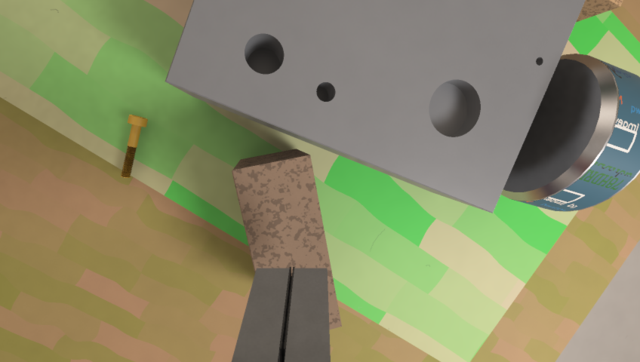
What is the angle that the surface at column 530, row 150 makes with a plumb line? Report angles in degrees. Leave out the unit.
0
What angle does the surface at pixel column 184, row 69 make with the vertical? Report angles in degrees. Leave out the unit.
90
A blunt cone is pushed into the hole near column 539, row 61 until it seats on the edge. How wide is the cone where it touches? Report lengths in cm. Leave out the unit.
0.4
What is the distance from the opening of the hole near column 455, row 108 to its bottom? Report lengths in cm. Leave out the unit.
1.1
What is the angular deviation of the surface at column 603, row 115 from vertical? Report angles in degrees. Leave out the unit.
43
